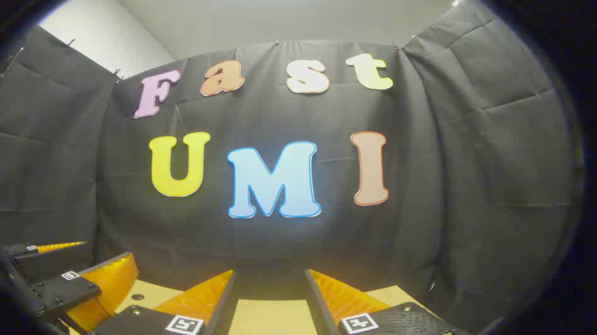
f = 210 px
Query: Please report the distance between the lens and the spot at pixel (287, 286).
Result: 0.600 m
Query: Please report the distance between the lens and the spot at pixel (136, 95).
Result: 0.851 m
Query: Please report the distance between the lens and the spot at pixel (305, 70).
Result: 0.836 m
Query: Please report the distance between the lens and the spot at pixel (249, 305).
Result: 0.526 m
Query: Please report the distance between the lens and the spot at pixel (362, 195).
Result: 0.667 m
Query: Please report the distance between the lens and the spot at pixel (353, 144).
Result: 0.714 m
